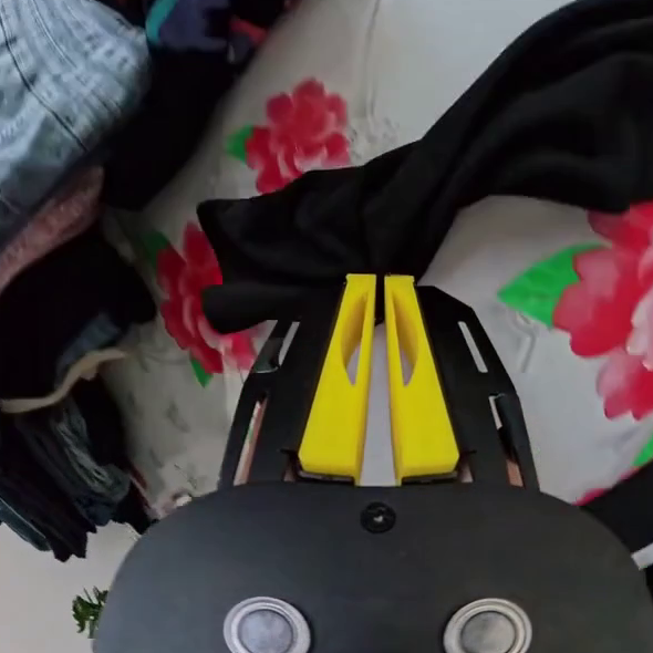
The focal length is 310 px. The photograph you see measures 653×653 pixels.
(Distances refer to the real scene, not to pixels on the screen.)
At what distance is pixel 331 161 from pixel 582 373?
0.720 feet

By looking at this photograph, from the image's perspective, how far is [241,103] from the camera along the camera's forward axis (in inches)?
7.73

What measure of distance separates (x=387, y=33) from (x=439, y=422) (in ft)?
0.688

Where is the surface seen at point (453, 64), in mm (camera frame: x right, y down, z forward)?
(67, -148, 125)

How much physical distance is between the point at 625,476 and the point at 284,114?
39.2 centimetres

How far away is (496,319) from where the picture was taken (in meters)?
0.174

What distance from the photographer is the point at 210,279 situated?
27.7 cm

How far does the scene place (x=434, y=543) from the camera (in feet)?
0.150

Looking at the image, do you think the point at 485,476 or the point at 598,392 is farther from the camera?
the point at 598,392

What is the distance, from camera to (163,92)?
0.531 feet

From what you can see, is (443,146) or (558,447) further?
(558,447)

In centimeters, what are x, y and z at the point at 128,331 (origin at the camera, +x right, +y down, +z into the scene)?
(-23.5, 1.4, 33.8)

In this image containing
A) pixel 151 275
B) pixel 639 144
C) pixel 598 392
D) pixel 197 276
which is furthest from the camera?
pixel 151 275

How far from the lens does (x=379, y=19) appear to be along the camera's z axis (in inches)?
5.13

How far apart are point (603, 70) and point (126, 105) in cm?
30.4

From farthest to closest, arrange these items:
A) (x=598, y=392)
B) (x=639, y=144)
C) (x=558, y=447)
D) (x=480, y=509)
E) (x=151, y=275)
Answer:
(x=151, y=275) → (x=558, y=447) → (x=598, y=392) → (x=639, y=144) → (x=480, y=509)

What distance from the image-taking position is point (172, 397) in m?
0.398

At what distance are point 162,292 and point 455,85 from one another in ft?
1.087

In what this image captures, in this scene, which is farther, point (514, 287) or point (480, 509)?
point (514, 287)

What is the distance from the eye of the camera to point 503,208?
147 millimetres

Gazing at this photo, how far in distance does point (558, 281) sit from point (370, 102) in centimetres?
15.9

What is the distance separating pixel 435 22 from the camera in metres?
0.118

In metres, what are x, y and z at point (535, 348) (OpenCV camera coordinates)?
(0.130, 0.018, 0.168)
